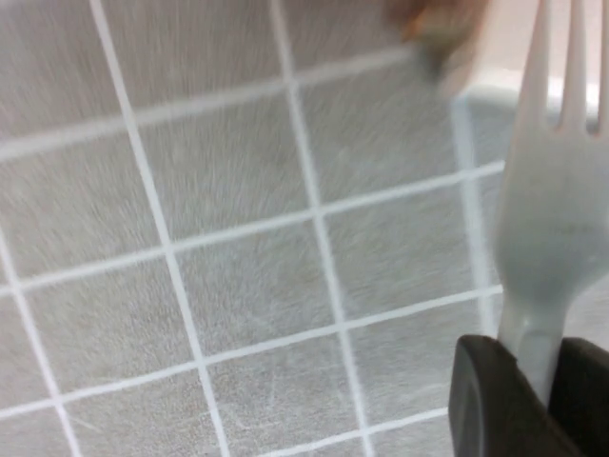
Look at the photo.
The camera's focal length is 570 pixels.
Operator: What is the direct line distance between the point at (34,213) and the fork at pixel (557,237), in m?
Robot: The distance is about 0.173 m.
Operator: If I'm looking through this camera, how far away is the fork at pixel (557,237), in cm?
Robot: Approximately 10.5 cm.
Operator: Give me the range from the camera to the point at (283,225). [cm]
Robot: 21.4 cm, roughly.
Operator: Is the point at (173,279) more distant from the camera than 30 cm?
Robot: No
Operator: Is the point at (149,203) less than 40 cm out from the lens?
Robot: Yes
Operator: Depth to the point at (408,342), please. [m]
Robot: It's 0.225 m away.
